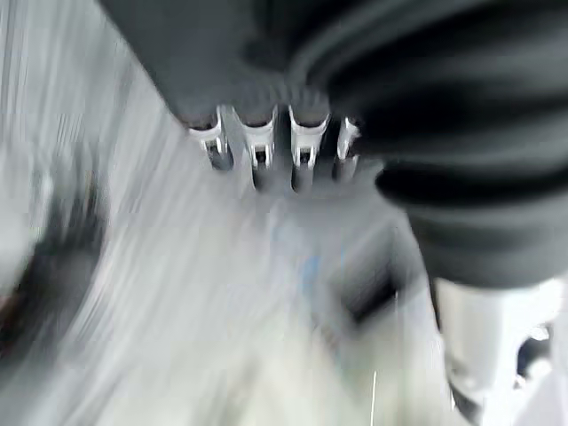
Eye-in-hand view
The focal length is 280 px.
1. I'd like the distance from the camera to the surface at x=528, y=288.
The camera is 17.6 cm from the surface at x=528, y=288.
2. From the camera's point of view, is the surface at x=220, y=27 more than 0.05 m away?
yes
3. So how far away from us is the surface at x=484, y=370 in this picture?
23.0 cm from the camera.
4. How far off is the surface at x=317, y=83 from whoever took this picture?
It's about 14.1 cm away.
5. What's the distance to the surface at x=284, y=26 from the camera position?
11.9 cm or so.
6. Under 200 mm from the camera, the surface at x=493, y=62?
yes
